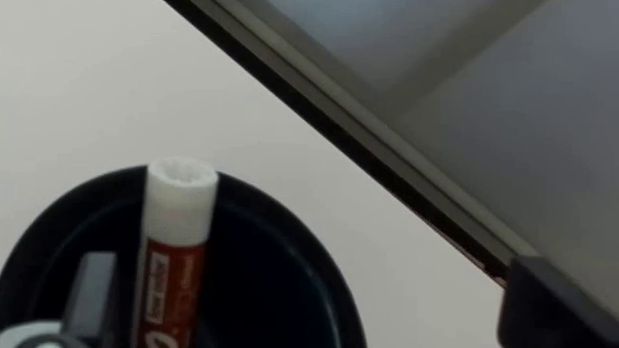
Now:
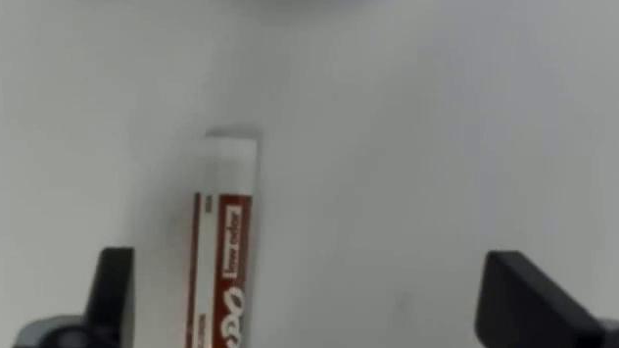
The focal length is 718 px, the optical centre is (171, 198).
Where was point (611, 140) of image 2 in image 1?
out of view
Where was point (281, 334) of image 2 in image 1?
out of view
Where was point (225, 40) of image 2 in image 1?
out of view
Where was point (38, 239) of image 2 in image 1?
out of view
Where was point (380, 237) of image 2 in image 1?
out of view
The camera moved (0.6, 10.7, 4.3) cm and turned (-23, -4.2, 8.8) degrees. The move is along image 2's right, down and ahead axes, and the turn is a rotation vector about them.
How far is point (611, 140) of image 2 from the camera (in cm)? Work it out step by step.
Same point in image 1: out of view, so can't triangulate
Depth by eye ≈ 25.7 cm
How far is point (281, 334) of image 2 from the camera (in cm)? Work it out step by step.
Same point in image 1: out of view, so can't triangulate
Depth by eye ≈ 23.2 cm
